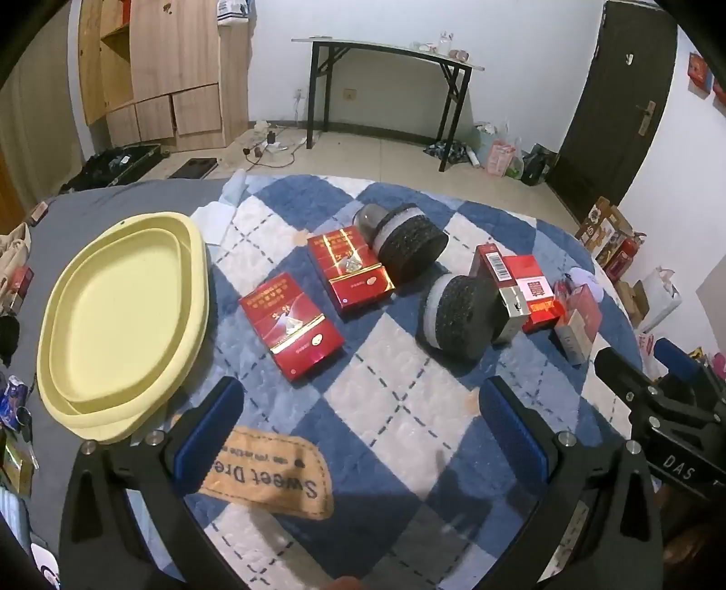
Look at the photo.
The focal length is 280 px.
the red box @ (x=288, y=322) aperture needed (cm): 5
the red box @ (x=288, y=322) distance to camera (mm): 235
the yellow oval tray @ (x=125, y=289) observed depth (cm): 26
